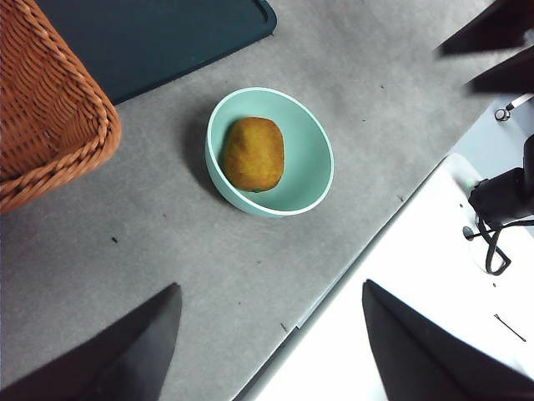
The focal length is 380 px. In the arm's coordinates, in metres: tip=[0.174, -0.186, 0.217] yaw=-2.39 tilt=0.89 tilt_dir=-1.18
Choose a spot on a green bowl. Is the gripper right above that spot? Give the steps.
Green bowl: pixel (310, 186)
Spot straight below the gripper: (170, 348)
Error right in the image ≈ 0.107 m
Error up in the image ≈ 0.141 m
Image right, in the arm's axes = (cos(yaw), sin(yaw)) = (cos(-2.39), sin(-2.39)) = (-0.731, -0.683)
Image up, in the arm's axes = (-sin(yaw), cos(yaw)) = (0.683, -0.731)
Move = error right × image right + error up × image up = 0.107 × (-0.731, -0.683) + 0.141 × (0.683, -0.731) = (0.018, -0.176) m
Goal = tip + move = (0.174, -0.186) + (0.018, -0.176) = (0.192, -0.362) m
Length of the move = √(0.018² + (-0.176)²) = 0.177 m
Lined up (within 0.02 m)? 0.177 ≥ 0.02, so no
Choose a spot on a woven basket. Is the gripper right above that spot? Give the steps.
Woven basket: pixel (50, 125)
Spot straight below the gripper: (170, 348)
Error right in the image ≈ -0.110 m
Error up in the image ≈ 0.151 m
Image right, in the arm's axes = (cos(yaw), sin(yaw)) = (cos(-2.39), sin(-2.39)) = (-0.731, -0.683)
Image up, in the arm's axes = (-sin(yaw), cos(yaw)) = (0.683, -0.731)
Move = error right × image right + error up × image up = -0.110 × (-0.731, -0.683) + 0.151 × (0.683, -0.731) = (0.184, -0.035) m
Goal = tip + move = (0.174, -0.186) + (0.184, -0.035) = (0.358, -0.221) m
Length of the move = √(0.184² + (-0.035)²) = 0.187 m
Lined up (within 0.02 m)? 0.187 ≥ 0.02, so no
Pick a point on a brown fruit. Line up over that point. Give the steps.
Brown fruit: pixel (252, 154)
Spot straight below the gripper: (170, 348)
Error right in the image ≈ 0.042 m
Error up in the image ≈ 0.152 m
Image right, in the arm's axes = (cos(yaw), sin(yaw)) = (cos(-2.39), sin(-2.39)) = (-0.731, -0.683)
Image up, in the arm's axes = (-sin(yaw), cos(yaw)) = (0.683, -0.731)
Move = error right × image right + error up × image up = 0.042 × (-0.731, -0.683) + 0.152 × (0.683, -0.731) = (0.073, -0.140) m
Goal = tip + move = (0.174, -0.186) + (0.073, -0.140) = (0.247, -0.326) m
Length of the move = √(0.073² + (-0.140)²) = 0.158 m
Lined up already (within 0.02 m)? 0.158 ≥ 0.02, so no
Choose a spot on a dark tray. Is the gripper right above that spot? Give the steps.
Dark tray: pixel (159, 38)
Spot straight below the gripper: (170, 348)
Error right in the image ≈ -0.046 m
Error up in the image ≈ 0.281 m
Image right, in the arm's axes = (cos(yaw), sin(yaw)) = (cos(-2.39), sin(-2.39)) = (-0.731, -0.683)
Image up, in the arm's axes = (-sin(yaw), cos(yaw)) = (0.683, -0.731)
Move = error right × image right + error up × image up = -0.046 × (-0.731, -0.683) + 0.281 × (0.683, -0.731) = (0.226, -0.174) m
Goal = tip + move = (0.174, -0.186) + (0.226, -0.174) = (0.400, -0.360) m
Length of the move = √(0.226² + (-0.174)²) = 0.285 m
Lined up (within 0.02 m)? 0.285 ≥ 0.02, so no
